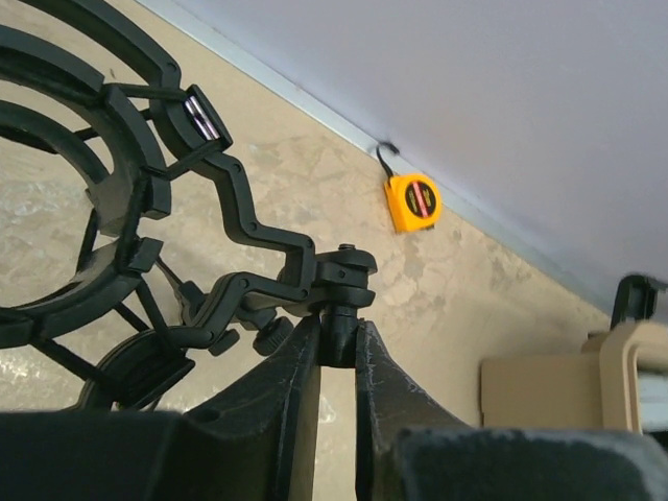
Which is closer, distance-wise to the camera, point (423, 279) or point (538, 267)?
point (423, 279)

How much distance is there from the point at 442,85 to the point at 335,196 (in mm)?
139

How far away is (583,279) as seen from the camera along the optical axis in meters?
0.575

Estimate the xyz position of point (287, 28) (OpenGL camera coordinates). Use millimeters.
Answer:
(-40, 193, -394)

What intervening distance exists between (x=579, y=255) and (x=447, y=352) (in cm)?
23.4

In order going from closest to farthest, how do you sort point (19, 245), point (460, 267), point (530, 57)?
1. point (19, 245)
2. point (530, 57)
3. point (460, 267)

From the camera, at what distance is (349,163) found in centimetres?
44.7

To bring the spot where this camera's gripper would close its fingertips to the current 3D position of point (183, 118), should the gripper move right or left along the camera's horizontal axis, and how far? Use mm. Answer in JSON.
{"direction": "left", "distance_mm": 38}

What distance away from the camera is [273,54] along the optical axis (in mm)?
422

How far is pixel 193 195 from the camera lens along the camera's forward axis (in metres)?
0.370

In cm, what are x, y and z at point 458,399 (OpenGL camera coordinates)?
(12.8, -15.3, -45.2)

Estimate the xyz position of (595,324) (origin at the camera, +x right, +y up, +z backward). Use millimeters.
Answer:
(354, -100, -582)

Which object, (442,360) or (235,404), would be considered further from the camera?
(442,360)

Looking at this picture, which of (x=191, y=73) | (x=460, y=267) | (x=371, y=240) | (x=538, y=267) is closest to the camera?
(x=191, y=73)

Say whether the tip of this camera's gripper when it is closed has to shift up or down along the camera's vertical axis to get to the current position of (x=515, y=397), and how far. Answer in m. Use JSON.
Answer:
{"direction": "down", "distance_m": 0.114}

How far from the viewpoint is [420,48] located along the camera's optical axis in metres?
0.363

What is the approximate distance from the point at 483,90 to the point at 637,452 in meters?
0.392

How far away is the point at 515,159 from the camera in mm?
439

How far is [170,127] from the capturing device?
0.110m

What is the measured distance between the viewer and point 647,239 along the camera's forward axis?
0.474 m

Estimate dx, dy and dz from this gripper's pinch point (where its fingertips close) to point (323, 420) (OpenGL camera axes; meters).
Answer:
(-0.011, -0.119, -0.234)

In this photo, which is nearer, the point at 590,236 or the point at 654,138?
the point at 654,138

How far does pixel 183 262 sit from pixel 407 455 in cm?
34.4

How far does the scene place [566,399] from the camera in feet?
1.182

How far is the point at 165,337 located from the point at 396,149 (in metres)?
0.406

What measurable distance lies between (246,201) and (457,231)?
1.350 feet

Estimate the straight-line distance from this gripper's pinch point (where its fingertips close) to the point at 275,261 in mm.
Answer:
249
